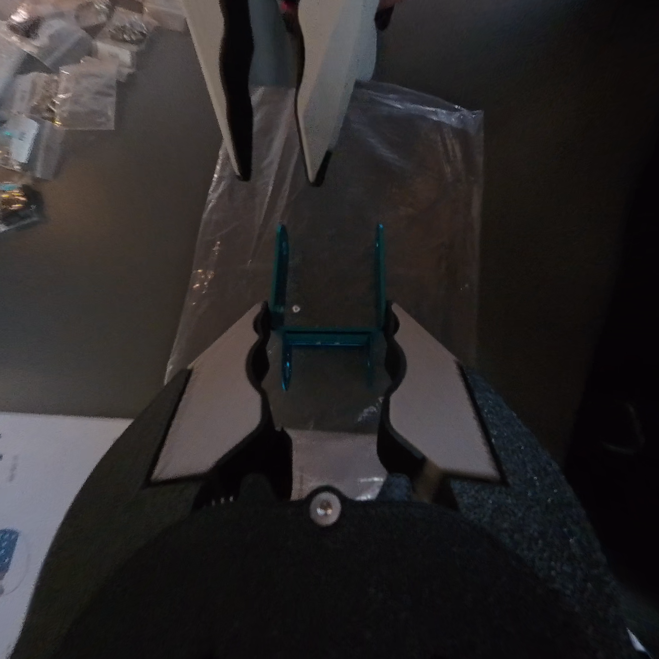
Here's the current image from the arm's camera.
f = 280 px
Tell me the distance between pixel 613,131 and the blue anodised metal H-shaped bracket at 328,339.
Answer:
0.227 m
distance from the grey tabletop at 107,303 to pixel 383,295?
Answer:
0.175 m
Could you figure out which of the grey tabletop at 107,303 and the blue anodised metal H-shaped bracket at 328,339 is farther away?
Answer:
the grey tabletop
What's the depth to pixel 402,170?
Answer:
0.181 m
What's the z-distance of pixel 176,297 from the camera?
Answer:
0.176 m
How far does the camera sit from pixel 613,131?
Answer:
0.176 m
Estimate the distance between the camera and pixel 383,295.
Answer:
0.136 m
Say how far pixel 49,76 is from pixel 176,297.
Answer:
0.210 m
